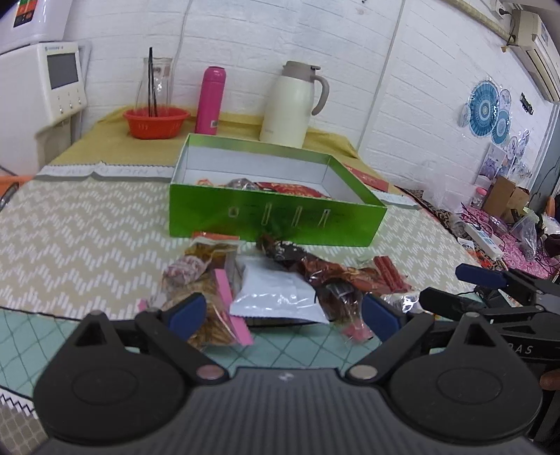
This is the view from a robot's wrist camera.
Query: What depth does the camera see the table at pixel [80, 224] at, in mm? Roughly is fine. Digits only.
Result: 246
Query: What depth does the camera see the surface at [88, 128] at, in mm? Roughly is fine. Digits only.
Result: 578
Query: What depth does the camera see the surface at [315, 272] at, in mm? Roughly is fine. Digits only.
Result: 235
Query: What depth does the camera see the surface at [242, 46] at, in mm? Roughly is fine. Digits only.
Result: 598
Query: What depth does the camera see the surface at [66, 239] at, in mm? Roughly is fine. Digits only.
Result: 218
Query: What depth does the camera see the surface at [418, 142] at, in mm? Roughly is fine. Digits only.
Result: 944
